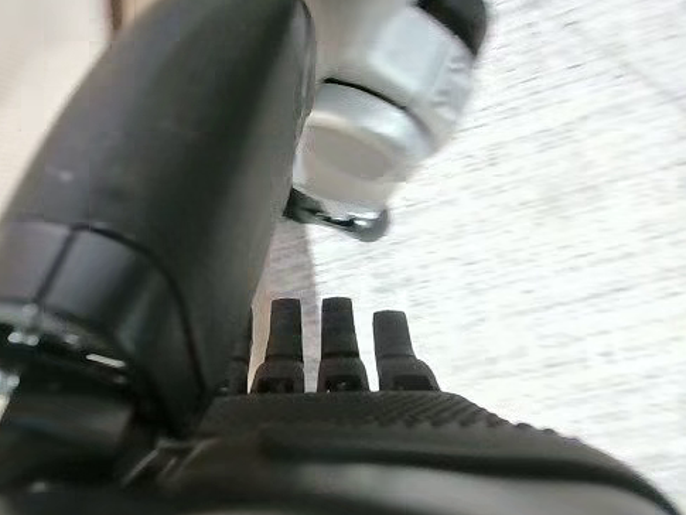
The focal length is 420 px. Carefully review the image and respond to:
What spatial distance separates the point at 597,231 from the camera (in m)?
0.56

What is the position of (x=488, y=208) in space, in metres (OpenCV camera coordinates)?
(0.174, -0.058, 0.559)

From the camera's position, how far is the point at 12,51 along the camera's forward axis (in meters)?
0.31

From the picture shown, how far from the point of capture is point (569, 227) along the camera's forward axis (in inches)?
21.87

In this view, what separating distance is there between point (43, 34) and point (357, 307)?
16.91 inches

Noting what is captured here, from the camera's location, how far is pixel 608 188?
1.821 ft

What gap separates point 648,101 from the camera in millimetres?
555

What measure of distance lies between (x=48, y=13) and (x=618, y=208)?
0.62 m

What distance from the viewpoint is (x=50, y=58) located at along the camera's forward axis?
0.33m

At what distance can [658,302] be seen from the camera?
0.55m

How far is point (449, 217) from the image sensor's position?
560 millimetres

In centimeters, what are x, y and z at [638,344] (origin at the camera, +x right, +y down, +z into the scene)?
(34.3, 10.4, 55.2)

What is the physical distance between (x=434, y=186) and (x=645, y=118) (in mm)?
240

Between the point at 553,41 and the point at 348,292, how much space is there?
1.237 feet

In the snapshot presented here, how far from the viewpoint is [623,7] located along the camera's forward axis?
558 millimetres

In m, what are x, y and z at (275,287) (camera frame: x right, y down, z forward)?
(-0.091, 0.041, 0.566)

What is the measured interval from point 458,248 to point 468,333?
107mm

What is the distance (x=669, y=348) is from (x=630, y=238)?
137mm
